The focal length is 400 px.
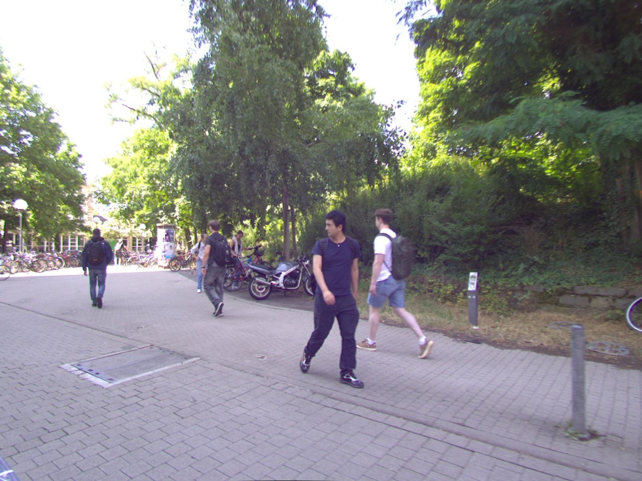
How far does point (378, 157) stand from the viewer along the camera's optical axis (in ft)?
32.3

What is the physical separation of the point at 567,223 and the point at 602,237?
969 millimetres

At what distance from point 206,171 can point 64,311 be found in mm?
5011

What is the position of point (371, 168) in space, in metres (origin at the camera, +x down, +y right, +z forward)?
(-1.74, 1.23, 9.99)

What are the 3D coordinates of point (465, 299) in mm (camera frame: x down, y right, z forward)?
(1089, 2725, 7846)

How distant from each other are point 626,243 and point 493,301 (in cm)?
234

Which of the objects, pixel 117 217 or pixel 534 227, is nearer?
pixel 534 227

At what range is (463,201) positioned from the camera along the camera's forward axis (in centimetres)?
901

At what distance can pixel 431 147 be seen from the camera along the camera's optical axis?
68.0ft

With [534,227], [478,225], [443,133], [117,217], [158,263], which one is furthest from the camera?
[117,217]

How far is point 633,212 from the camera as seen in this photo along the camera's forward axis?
713cm

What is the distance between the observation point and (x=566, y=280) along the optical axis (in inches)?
265

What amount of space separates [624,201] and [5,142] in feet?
119

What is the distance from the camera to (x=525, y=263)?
7.47 meters

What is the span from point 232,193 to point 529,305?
7637 millimetres

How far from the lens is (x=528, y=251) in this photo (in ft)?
25.6

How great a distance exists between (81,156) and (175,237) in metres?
32.3

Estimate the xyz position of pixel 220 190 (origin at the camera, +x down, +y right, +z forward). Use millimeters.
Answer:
(-1465, -3076, 11986)

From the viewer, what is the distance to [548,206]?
8.47 meters

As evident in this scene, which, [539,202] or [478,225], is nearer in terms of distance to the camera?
[478,225]

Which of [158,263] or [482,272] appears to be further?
[158,263]

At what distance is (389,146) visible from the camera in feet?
34.4

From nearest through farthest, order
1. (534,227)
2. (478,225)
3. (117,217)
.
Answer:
(478,225)
(534,227)
(117,217)
